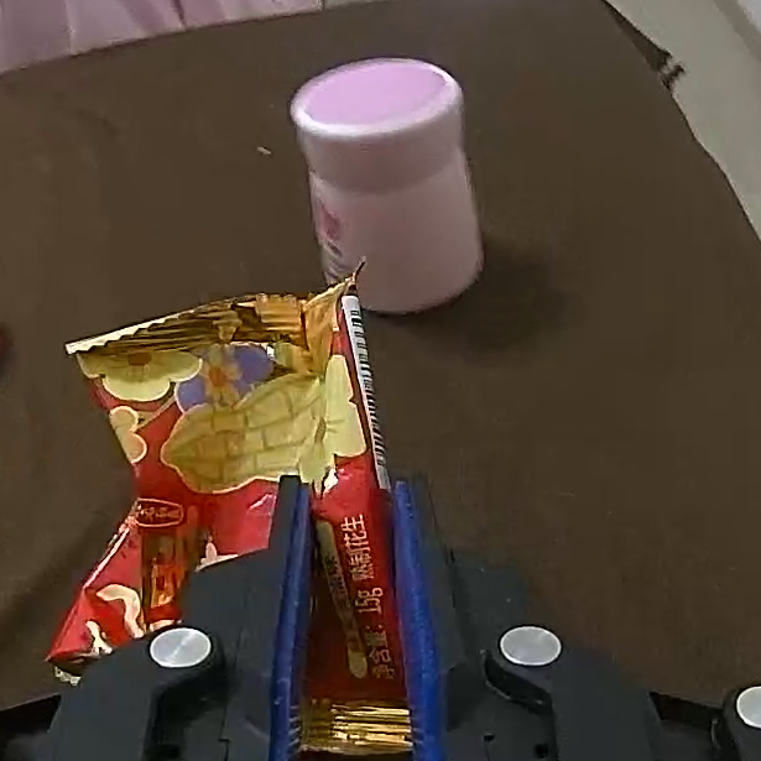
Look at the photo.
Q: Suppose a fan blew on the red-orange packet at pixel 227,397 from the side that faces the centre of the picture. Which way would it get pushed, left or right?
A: Left
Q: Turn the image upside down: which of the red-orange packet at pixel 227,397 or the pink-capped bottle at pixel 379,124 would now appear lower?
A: The pink-capped bottle
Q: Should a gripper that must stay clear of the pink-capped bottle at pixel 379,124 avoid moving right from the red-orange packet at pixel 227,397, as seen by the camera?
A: Yes
